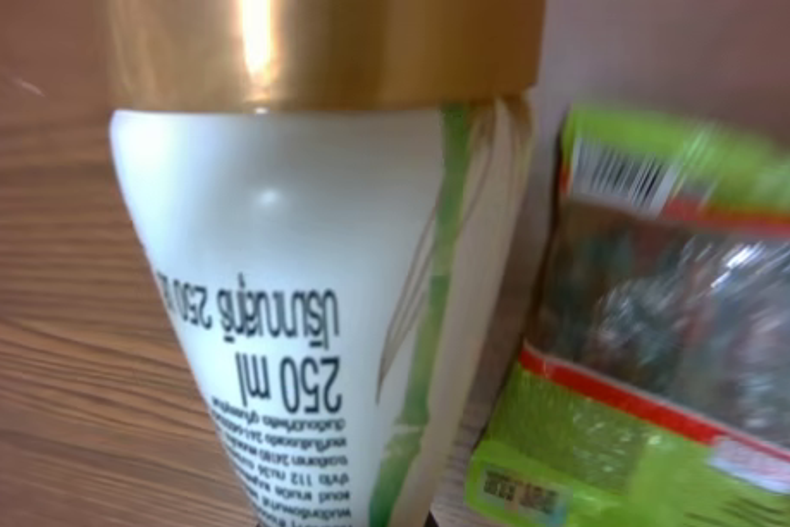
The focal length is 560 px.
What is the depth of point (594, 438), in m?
0.234
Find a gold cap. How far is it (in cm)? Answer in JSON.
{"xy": [209, 54], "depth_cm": 5.3}
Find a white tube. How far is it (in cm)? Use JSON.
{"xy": [324, 221], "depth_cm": 5.3}
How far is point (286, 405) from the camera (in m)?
0.059
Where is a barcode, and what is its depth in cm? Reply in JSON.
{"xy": [625, 179], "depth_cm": 22.2}
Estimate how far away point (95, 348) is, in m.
0.310
